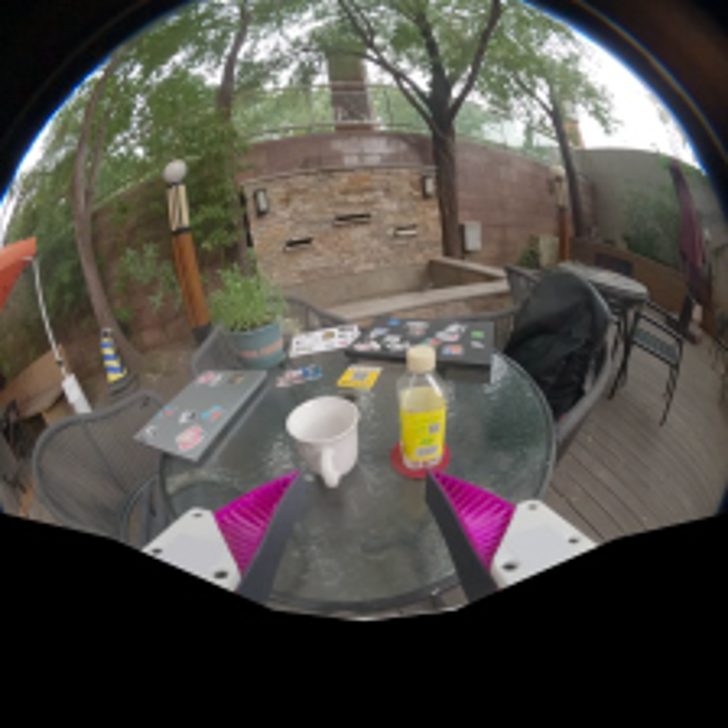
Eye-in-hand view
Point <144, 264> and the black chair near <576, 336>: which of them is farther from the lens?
point <144, 264>
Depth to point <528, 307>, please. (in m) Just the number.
0.82
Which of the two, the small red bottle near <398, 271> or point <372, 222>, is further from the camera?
Not visible.
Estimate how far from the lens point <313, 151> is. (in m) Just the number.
2.91
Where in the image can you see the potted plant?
<245, 313>
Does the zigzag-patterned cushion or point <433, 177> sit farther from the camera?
Not found.
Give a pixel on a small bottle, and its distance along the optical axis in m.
<420, 414>, 0.34m
